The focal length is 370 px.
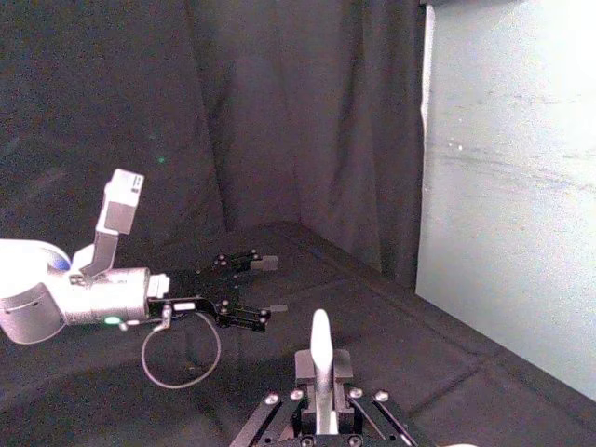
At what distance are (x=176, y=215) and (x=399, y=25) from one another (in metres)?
0.647

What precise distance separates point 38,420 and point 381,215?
2.530ft

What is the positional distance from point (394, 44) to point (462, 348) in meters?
0.645

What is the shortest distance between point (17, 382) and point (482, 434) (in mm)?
554

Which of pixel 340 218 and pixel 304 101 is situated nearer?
pixel 304 101

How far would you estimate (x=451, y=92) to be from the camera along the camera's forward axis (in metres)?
0.789

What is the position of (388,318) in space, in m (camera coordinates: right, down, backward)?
(0.134, 0.139, -0.539)

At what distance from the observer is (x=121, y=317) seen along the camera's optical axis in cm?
39.2

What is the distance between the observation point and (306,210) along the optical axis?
3.103 feet

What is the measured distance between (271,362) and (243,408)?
73 mm

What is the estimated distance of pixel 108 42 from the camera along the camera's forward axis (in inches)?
26.61

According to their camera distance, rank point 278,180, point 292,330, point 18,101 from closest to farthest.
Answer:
point 292,330 → point 18,101 → point 278,180

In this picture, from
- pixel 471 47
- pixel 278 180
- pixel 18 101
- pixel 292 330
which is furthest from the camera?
pixel 278 180

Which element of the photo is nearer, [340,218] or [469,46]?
[469,46]

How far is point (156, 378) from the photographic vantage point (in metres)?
0.453

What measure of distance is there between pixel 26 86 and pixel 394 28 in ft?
2.395

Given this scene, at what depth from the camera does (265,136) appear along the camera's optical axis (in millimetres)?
843

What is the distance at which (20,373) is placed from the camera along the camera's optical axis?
18.93 inches

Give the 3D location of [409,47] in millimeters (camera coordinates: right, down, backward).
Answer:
(243, -386, -793)

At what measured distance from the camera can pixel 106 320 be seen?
1.295 feet

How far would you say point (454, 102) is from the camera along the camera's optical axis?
0.788 metres

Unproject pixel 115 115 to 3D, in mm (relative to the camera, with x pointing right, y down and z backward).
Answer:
(-360, -217, -723)

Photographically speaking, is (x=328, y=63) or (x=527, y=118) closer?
(x=527, y=118)
